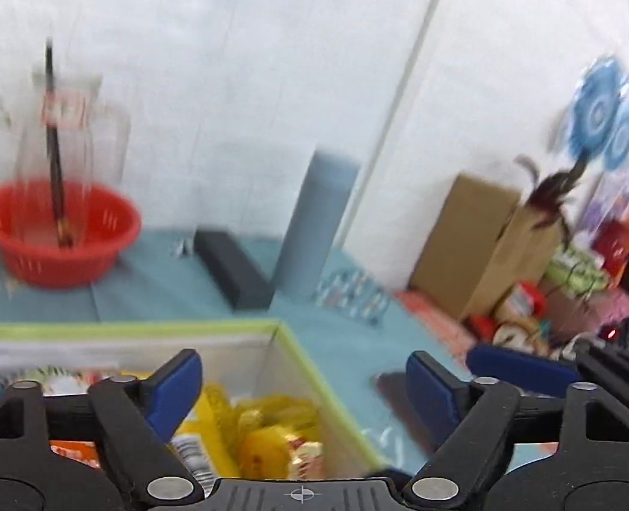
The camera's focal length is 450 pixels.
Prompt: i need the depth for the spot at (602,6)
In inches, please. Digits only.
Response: 31.7

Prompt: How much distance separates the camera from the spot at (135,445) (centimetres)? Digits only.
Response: 7.1

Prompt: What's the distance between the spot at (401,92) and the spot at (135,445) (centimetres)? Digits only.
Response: 70.4

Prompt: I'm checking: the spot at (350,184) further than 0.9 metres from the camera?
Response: No

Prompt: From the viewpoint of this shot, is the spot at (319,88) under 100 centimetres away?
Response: Yes

